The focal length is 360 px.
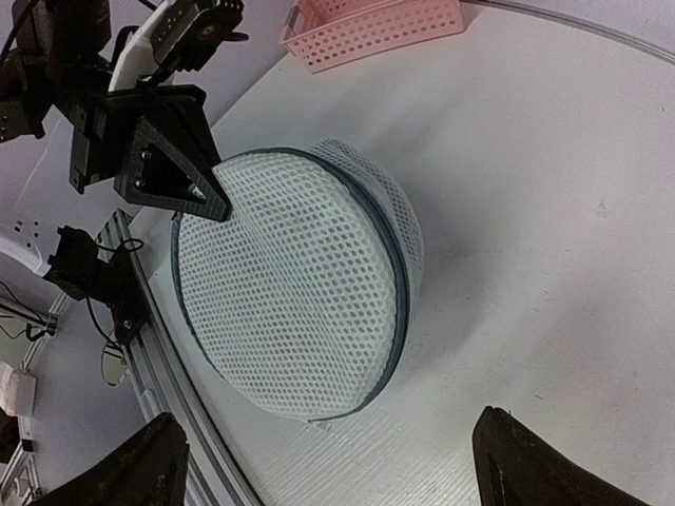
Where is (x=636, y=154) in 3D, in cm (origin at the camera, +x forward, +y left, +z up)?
(26.7, -31.0, 10.1)

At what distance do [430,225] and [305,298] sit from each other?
203 millimetres

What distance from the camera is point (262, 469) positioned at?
1.037 feet

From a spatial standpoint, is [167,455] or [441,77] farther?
[441,77]

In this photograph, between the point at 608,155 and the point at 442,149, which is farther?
the point at 442,149

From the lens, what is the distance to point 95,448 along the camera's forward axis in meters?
0.43

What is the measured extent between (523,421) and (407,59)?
484 mm

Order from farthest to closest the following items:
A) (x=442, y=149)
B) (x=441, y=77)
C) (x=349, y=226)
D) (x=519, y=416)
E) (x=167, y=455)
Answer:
1. (x=441, y=77)
2. (x=442, y=149)
3. (x=519, y=416)
4. (x=349, y=226)
5. (x=167, y=455)

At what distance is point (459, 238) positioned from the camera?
1.079ft

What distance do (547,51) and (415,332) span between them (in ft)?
1.32

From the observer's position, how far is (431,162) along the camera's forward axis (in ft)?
1.25

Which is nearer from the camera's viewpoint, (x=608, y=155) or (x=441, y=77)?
(x=608, y=155)

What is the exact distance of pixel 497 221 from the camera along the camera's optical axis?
0.32m

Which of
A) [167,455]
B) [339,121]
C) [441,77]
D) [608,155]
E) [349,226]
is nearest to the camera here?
[167,455]

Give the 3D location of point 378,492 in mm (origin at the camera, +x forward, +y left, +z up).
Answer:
(261, -40, -203)

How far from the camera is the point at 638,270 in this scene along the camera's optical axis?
232 millimetres

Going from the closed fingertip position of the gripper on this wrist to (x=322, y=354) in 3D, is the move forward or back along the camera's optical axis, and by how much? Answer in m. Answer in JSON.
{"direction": "forward", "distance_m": 0.096}

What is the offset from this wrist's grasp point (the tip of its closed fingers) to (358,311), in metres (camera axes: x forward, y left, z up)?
(0.078, -0.013, 0.024)

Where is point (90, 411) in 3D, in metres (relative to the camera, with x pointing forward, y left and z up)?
(0.469, 0.396, -0.260)

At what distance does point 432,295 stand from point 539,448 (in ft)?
0.83

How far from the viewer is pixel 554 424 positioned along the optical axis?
0.22m

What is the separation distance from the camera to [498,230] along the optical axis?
31.3cm

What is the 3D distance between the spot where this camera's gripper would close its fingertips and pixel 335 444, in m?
0.24

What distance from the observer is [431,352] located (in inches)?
11.64

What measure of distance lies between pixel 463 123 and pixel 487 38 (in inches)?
7.14

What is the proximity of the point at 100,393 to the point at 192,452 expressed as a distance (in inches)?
9.71

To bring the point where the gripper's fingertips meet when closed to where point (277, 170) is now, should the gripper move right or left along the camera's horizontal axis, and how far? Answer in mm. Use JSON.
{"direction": "left", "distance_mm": 27}
